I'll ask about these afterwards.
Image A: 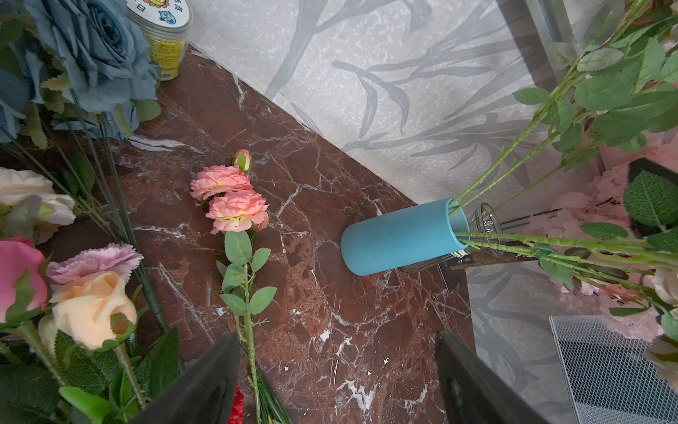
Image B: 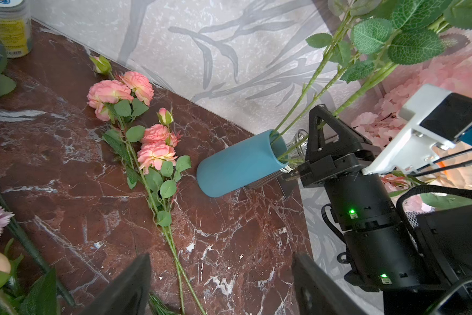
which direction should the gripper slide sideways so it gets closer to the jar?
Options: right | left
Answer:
left
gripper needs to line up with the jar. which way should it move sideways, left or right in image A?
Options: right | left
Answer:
left
